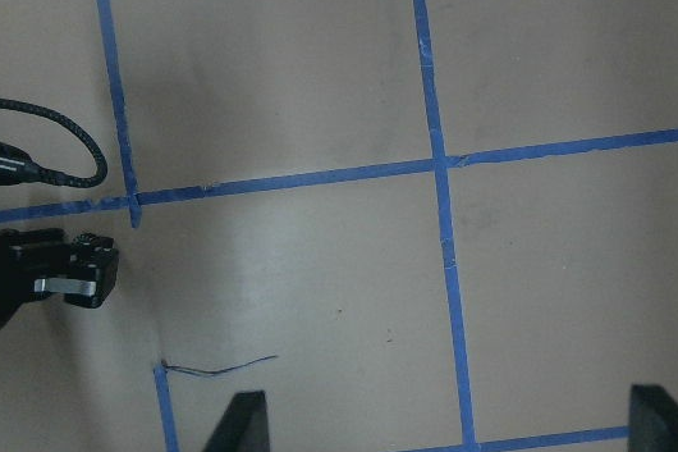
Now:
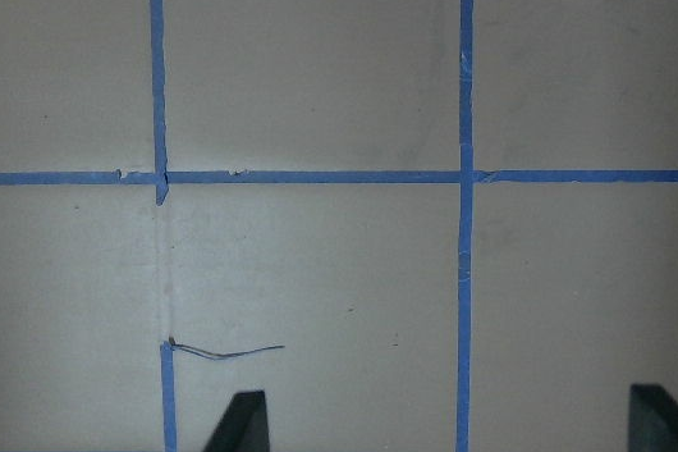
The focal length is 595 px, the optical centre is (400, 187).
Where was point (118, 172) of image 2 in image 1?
[89, 200]
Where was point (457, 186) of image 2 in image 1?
[431, 174]
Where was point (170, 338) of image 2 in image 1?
[162, 361]
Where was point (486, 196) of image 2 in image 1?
[462, 181]
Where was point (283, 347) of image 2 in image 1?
[276, 357]
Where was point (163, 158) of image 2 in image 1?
[132, 180]
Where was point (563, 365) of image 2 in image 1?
[560, 342]
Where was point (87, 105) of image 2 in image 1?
[51, 136]
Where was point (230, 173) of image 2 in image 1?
[202, 187]
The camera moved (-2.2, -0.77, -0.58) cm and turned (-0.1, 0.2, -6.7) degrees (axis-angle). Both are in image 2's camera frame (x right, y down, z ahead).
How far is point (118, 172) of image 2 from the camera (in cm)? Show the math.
Match in image 1: (89, 200)
Lens distortion: small
Corrected for the turn = (89, 200) rotated by (0.1, -0.2, 6.7) degrees = (87, 162)
Parallax in x = 87 − 118 = -31 px
Pixels from centre = 87 − 400 = -313 px
Depth = (focal length × move right − pixels from centre × move ahead) / parallax = (595 × (-2.2) − (-313) × (-0.58)) / (-31) = (-1309 − 181.54) / (-31) = -1490.54 / (-31) = 48.1 cm
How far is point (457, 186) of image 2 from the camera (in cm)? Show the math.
Match in image 1: (431, 174)
Lens distortion: small
Corrected for the turn = (431, 174) rotated by (0.1, -0.2, 6.7) degrees = (430, 177)
Parallax in x = 430 − 457 = -27 px
Pixels from centre = 430 − 400 = 30 px
Depth = (focal length × move right − pixels from centre × move ahead) / parallax = (595 × (-2.2) − 30 × (-0.58)) / (-27) = (-1309 − (-17.4)) / (-27) = -1291.6 / (-27) = 47.8 cm
